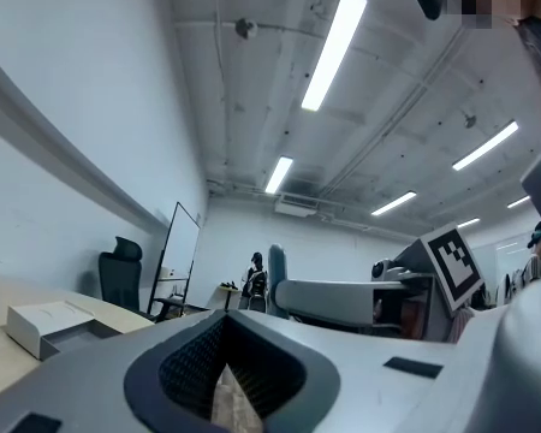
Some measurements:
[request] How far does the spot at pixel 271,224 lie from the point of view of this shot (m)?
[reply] Approximately 4.756 metres.
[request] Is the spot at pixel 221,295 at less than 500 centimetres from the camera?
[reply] Yes.
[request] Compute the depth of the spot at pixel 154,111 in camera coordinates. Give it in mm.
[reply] Approximately 1243 millimetres.
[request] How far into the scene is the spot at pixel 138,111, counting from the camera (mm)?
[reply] Approximately 1026 millimetres.
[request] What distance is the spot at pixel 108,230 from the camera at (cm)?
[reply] Approximately 109.7 centimetres.
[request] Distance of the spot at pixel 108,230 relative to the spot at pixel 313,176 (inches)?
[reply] Approximately 154.6 inches.
